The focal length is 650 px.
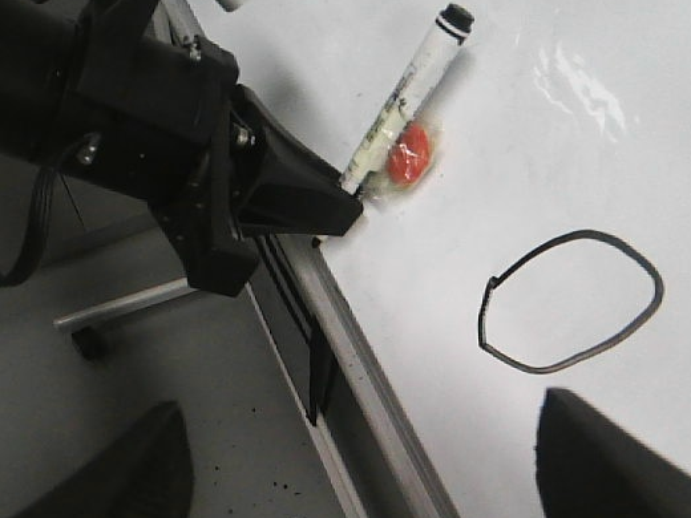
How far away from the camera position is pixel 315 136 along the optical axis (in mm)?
358

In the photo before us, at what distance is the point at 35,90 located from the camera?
0.734 ft

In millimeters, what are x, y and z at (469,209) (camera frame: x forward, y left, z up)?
(286, -55, 22)

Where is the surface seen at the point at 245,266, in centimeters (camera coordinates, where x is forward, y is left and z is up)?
(23.3, 3.6, -0.3)

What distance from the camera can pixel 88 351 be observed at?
1.264 meters

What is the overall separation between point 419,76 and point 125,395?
1108 mm

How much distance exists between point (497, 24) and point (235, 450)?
1.046 m

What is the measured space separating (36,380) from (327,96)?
3.628 feet

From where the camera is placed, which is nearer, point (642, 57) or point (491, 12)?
point (642, 57)

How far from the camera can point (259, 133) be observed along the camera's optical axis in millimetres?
267

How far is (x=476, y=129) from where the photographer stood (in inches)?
11.31

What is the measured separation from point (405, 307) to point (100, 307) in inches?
41.15

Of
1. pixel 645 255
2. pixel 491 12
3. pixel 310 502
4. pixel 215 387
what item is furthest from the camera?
pixel 215 387

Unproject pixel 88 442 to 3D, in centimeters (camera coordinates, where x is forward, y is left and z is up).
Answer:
(119.1, 46.2, -33.1)

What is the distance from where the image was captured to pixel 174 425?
4.04 inches

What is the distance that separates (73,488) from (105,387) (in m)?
1.255

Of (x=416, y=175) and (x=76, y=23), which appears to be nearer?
(x=76, y=23)

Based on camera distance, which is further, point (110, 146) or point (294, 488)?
point (294, 488)

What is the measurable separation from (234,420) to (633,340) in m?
1.068

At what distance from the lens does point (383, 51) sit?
12.99 inches

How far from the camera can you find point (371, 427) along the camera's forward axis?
0.307 metres

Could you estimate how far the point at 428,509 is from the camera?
280mm

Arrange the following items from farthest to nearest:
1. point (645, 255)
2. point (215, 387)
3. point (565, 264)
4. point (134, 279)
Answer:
point (134, 279) → point (215, 387) → point (565, 264) → point (645, 255)
